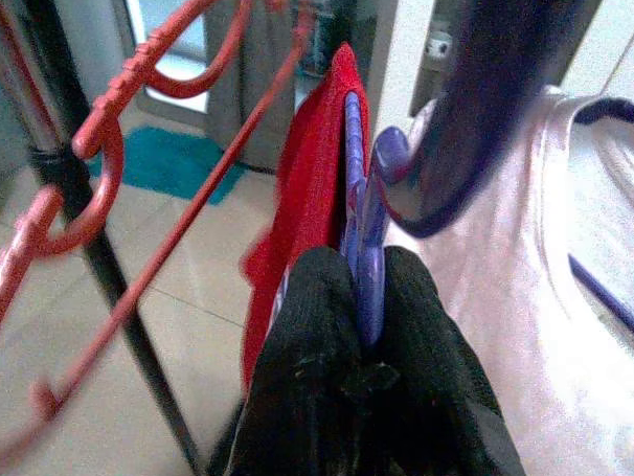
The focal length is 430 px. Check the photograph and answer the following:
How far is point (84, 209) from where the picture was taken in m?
0.29

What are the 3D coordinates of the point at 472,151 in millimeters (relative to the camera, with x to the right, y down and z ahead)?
(22, -12, 60)

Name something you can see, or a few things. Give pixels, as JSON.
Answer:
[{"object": "purple hanger", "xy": [355, 188]}]

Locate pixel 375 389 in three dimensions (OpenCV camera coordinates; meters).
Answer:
(0.008, 0.022, 0.062)

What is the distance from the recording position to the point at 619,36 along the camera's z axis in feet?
1.92

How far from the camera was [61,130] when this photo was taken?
262 mm

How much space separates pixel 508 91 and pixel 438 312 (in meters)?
0.04

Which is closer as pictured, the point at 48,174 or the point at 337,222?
the point at 337,222

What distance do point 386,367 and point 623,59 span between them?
0.74m

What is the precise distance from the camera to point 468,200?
6.7cm

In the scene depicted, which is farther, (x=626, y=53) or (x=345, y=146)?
(x=626, y=53)

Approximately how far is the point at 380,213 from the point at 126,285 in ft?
1.10

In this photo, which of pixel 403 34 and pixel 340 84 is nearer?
pixel 340 84

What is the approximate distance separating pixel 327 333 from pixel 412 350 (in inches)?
0.52

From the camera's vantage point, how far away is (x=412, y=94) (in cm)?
76.3

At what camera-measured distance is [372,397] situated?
0.06 metres

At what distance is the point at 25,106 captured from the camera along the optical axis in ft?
0.79

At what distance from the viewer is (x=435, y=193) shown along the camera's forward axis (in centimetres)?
6.6
